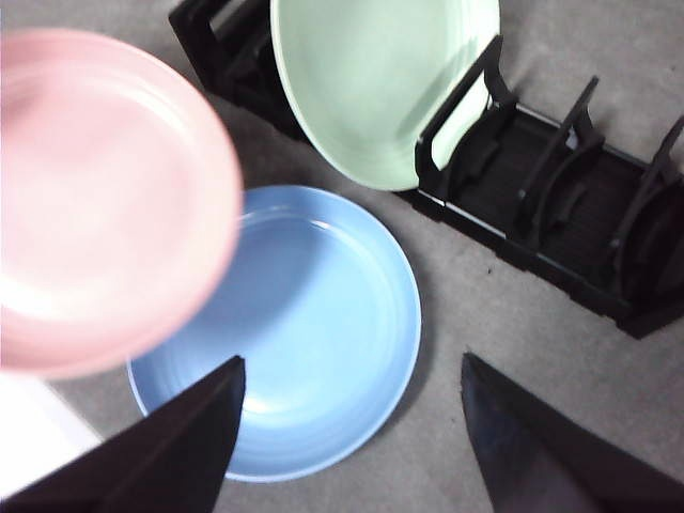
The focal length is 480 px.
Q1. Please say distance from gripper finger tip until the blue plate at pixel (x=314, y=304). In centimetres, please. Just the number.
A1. 22.2

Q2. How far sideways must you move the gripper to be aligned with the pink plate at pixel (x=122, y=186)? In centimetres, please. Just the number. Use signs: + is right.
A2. -14.1

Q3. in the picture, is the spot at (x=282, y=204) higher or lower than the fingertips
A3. higher

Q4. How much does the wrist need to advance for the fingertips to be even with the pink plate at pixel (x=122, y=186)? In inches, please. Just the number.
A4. 7.5

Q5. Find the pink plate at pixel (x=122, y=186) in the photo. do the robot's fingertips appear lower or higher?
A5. lower

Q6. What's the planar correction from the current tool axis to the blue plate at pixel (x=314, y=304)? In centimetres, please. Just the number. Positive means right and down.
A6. (-2.6, 8.5)

